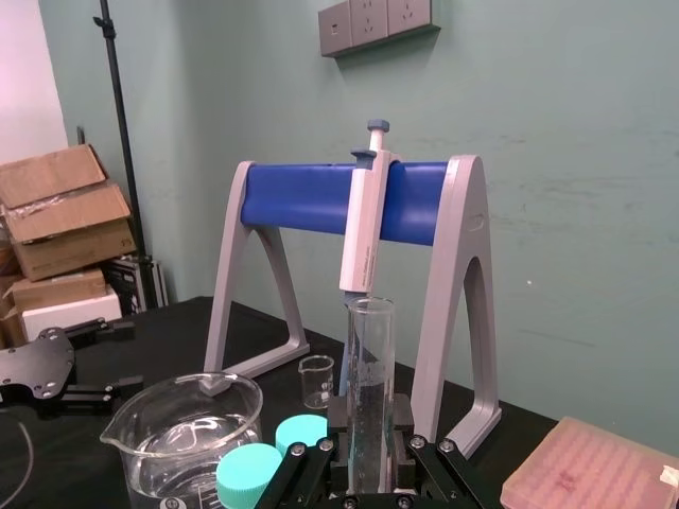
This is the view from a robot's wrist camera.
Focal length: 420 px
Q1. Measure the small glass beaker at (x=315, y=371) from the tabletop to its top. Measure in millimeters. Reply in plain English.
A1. I'd say 49 mm.

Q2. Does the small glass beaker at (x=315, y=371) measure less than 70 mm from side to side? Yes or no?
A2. yes

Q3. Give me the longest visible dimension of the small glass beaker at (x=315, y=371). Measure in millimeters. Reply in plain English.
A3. I'd say 60 mm.

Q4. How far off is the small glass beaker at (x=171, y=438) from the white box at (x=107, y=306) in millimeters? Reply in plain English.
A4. The distance is about 1557 mm.

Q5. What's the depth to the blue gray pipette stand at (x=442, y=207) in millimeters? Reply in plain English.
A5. I'd say 319 mm.

